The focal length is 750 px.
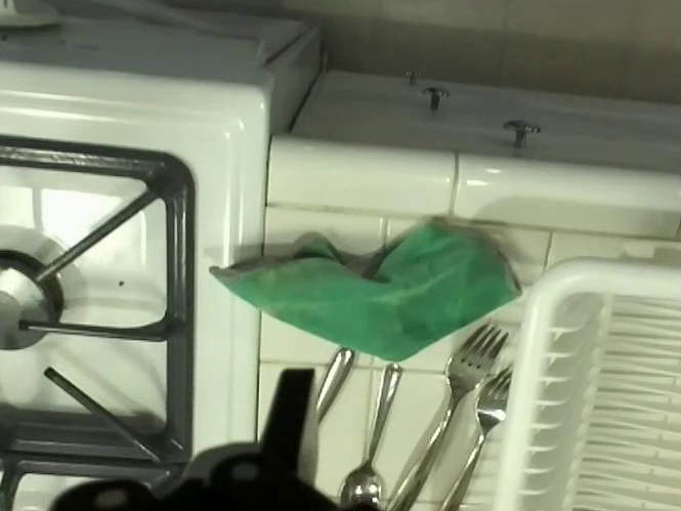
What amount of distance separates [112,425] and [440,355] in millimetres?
239

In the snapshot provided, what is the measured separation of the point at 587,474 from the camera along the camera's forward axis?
1.819ft

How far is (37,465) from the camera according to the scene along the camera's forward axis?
563mm

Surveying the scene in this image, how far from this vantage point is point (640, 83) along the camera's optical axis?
1.25 meters

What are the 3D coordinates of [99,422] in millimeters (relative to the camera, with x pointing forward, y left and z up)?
(573, 182, -127)

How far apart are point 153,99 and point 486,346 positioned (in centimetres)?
27.3

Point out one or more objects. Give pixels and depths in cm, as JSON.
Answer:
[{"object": "knife", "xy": [332, 384], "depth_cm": 53.1}, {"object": "green cloth", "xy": [387, 297], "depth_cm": 47.4}, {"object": "spoon", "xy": [365, 484], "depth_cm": 55.1}, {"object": "stove", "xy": [224, 237], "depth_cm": 50.3}]

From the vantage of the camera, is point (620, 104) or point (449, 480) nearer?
point (449, 480)

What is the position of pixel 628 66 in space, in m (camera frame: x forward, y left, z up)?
(1.247, -0.480, 0.315)

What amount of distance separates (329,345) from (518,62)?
2.899ft

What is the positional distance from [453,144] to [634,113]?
57.2cm

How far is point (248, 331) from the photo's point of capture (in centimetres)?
52.7

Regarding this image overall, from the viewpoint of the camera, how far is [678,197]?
0.47 metres

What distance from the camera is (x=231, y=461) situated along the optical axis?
0.377ft

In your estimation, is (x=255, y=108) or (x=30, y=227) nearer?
(x=255, y=108)

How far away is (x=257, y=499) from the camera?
0.11m

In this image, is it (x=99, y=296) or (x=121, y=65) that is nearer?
(x=121, y=65)

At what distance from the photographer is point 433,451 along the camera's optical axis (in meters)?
0.55
